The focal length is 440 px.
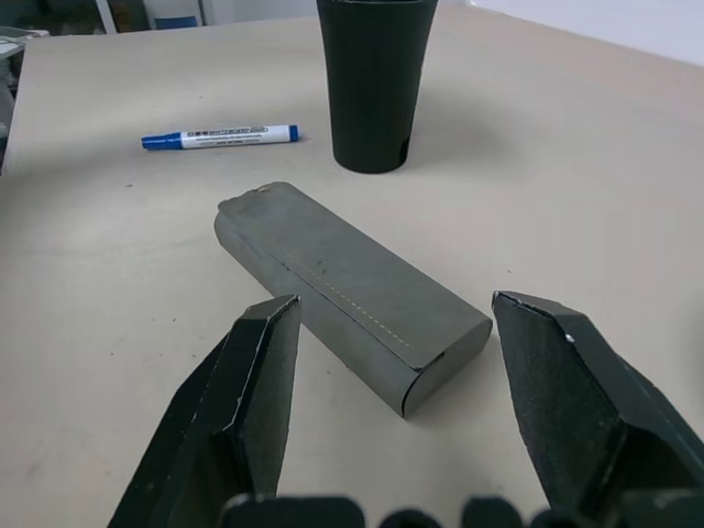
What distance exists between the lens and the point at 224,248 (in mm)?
237

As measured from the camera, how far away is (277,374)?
3.10 inches

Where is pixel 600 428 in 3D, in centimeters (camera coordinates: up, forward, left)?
(-2.4, 6.3, -3.7)

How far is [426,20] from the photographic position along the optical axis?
9.80 inches

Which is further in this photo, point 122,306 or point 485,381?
point 122,306

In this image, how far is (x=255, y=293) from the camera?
219 mm

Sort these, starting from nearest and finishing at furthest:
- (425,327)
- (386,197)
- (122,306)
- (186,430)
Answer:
(186,430)
(425,327)
(122,306)
(386,197)

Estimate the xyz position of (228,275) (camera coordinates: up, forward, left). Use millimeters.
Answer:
(-7, 232, 63)

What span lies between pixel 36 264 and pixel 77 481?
0.460 feet

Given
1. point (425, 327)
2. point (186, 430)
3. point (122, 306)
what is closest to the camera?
point (186, 430)

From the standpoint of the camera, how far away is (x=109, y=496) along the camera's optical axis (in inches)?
5.69

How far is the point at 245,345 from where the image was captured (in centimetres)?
7.3

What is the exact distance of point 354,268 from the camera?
7.49 inches

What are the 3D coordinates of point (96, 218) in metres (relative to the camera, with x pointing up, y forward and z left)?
(0.028, 0.271, 0.158)

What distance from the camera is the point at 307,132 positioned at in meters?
0.357

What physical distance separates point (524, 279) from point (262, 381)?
0.190 metres

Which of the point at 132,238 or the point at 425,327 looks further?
the point at 132,238

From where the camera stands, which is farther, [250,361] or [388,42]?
[388,42]

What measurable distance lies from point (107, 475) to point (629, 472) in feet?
0.523

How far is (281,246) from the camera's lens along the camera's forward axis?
206 millimetres

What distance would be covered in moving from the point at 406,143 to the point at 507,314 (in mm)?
228

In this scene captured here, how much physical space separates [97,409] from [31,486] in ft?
0.102
